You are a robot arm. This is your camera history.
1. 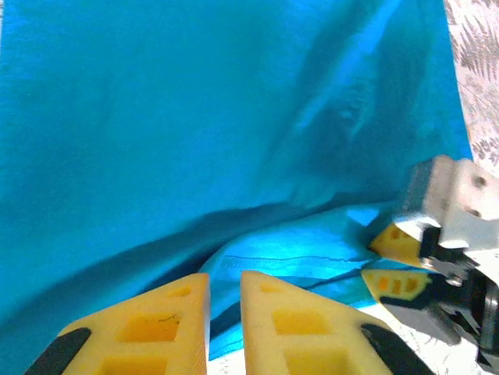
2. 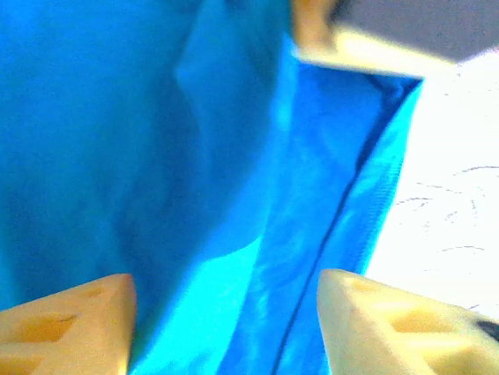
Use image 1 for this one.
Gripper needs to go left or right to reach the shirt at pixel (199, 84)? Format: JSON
{"result": "left"}
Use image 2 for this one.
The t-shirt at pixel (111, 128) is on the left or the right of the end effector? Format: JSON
{"result": "left"}
